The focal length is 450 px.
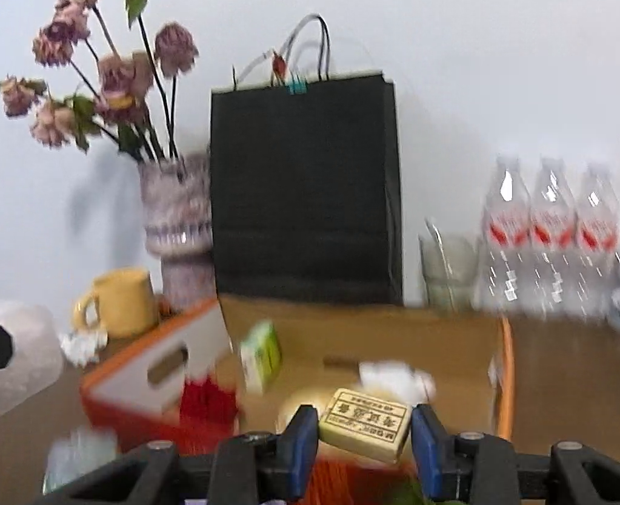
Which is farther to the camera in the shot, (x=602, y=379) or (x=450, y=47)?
(x=450, y=47)

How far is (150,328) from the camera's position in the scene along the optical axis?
2.142ft

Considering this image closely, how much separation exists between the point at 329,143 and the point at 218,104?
0.175 meters

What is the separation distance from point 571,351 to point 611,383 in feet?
0.273

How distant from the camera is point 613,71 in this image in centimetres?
49.0

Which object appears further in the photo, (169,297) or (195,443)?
(169,297)

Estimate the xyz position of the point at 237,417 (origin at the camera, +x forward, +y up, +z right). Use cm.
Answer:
(36.9, -14.0, -6.6)

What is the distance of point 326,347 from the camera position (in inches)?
19.27

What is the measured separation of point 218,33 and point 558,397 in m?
0.723

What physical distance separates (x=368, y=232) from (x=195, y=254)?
11.07 inches

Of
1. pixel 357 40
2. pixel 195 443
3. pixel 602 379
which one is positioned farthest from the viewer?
pixel 357 40

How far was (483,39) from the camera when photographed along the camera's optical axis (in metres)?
0.551

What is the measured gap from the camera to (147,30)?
2.419ft

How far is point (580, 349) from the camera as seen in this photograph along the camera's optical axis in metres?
0.468

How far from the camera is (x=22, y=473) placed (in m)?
0.322

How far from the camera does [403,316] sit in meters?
0.444

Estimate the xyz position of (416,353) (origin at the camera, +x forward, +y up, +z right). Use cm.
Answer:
(44.8, -10.4, 11.0)
